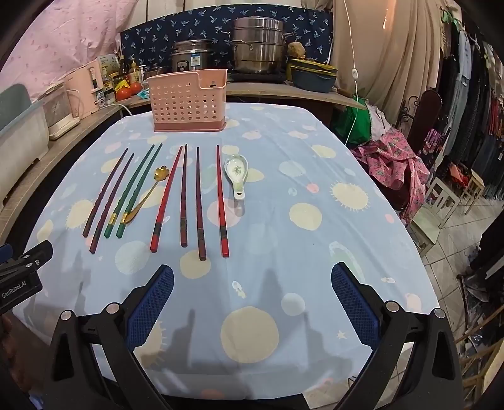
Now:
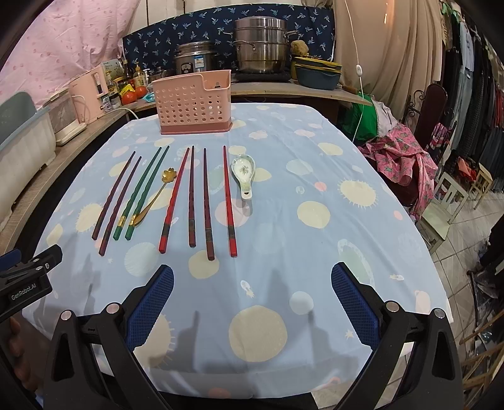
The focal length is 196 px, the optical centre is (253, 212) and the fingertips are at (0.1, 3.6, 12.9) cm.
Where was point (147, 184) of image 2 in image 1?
[139, 181]
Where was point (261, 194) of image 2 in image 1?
[254, 194]
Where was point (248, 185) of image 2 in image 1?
[241, 186]
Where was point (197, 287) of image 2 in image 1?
[188, 286]
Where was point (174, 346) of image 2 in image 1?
[166, 346]
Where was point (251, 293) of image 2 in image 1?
[243, 293]
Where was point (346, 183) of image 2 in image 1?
[339, 185]
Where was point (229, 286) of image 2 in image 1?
[220, 286]
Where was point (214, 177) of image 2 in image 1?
[206, 176]
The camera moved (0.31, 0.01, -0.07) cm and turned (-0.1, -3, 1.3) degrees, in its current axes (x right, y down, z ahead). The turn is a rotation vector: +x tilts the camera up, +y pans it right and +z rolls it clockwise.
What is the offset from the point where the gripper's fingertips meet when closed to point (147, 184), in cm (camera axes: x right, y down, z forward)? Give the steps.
In image 1: (139, 181)
Lens distortion: too large to triangulate
Estimated depth ≈ 29.2 cm
Right of the camera ≈ -17.7 cm
Down from the camera ≈ -4.7 cm
From the fingertips = (right, down, depth) - fingertips = (-17.7, -4.7, 29.2) - (0.1, 3.6, 12.9) = (-17.8, -8.3, 16.3) cm
Would the fingertips close on that exact spot? no
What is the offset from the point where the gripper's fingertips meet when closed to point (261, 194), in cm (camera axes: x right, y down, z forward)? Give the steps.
In image 1: (254, 194)
Lens distortion: small
Without the rotation = (254, 194) rotated by (0.1, 3, -1.3) degrees = (264, 193)
Parallax in x = 264 - 261 = 3 px, too small to triangulate
Estimated depth ≈ 27.4 cm
Right of the camera = (x - centre x) · depth / focal length = (261 - 253) · 27.4 / 196 = 1.1 cm
Down from the camera = (y - centre y) · depth / focal length = (194 - 212) · 27.4 / 196 = -2.5 cm
From the fingertips = (right, down, depth) - fingertips = (1.1, -2.5, 27.4) - (0.1, 3.6, 12.9) = (1.0, -6.1, 14.5) cm
Would the fingertips close on that exact spot? no
